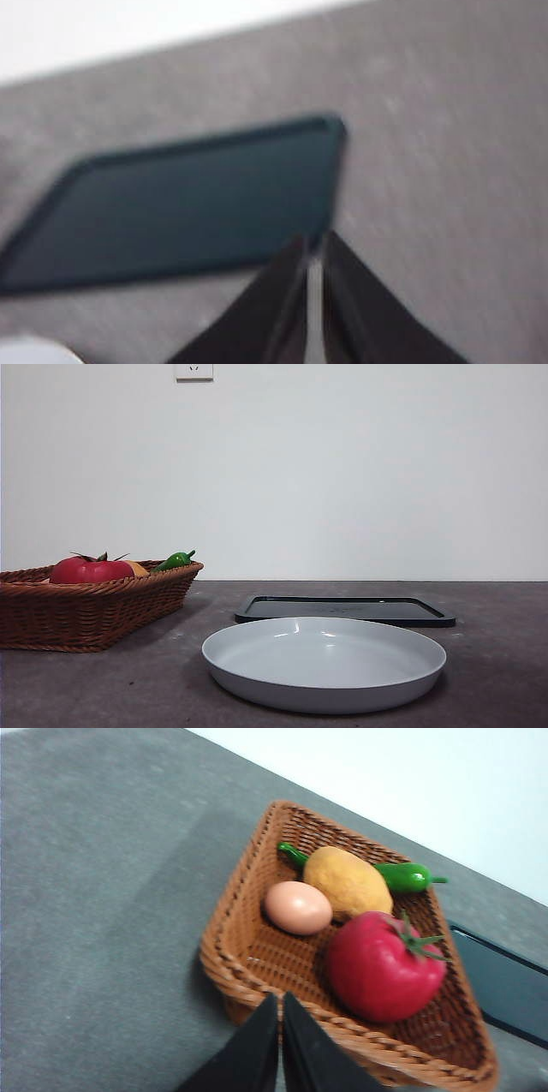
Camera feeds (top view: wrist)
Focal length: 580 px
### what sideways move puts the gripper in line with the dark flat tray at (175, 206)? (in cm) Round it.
Left: 10 centimeters

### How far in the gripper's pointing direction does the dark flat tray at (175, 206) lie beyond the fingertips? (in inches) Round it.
11 inches

